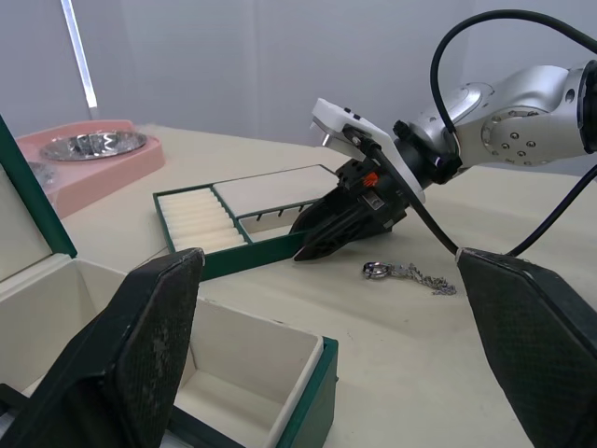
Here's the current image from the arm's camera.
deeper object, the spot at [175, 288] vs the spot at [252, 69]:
the spot at [252, 69]
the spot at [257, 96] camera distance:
35.3 inches
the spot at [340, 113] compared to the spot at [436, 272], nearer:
the spot at [340, 113]
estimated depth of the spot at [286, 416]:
5.2 inches
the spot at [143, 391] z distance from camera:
2.5 inches
